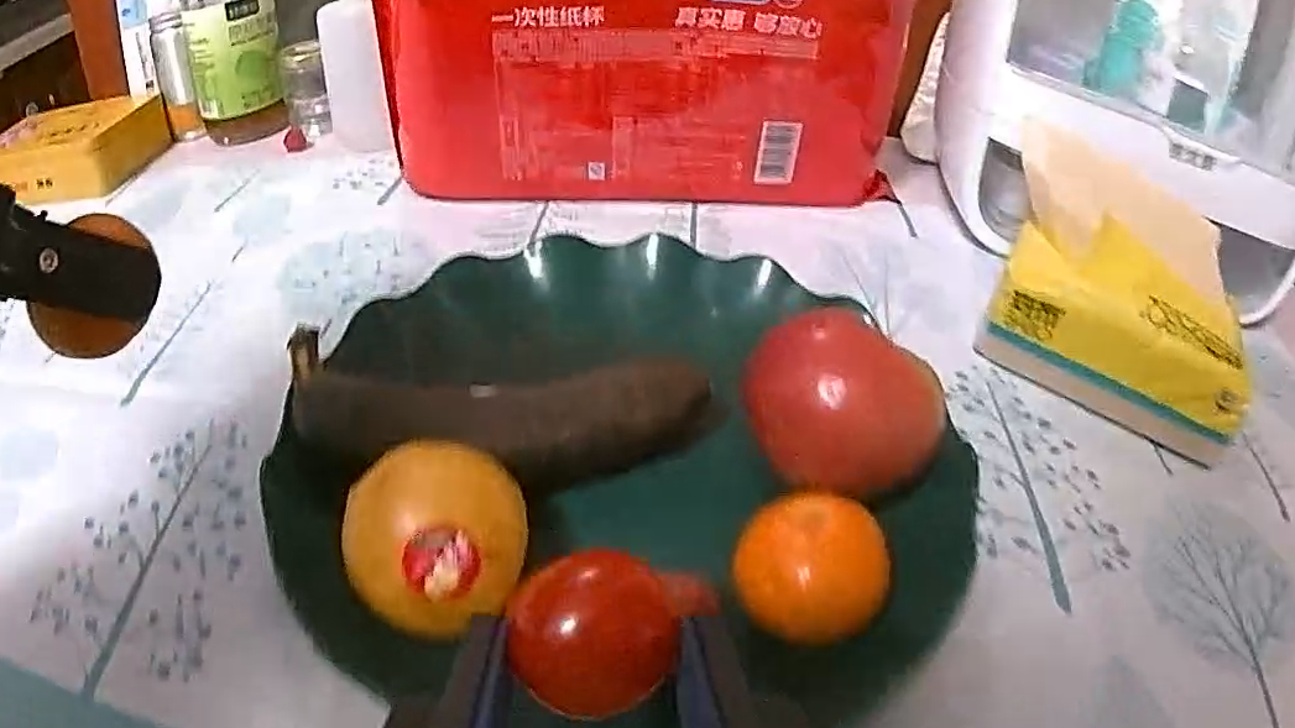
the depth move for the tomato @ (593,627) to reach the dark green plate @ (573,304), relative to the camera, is farther
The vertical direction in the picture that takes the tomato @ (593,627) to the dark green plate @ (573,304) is up.
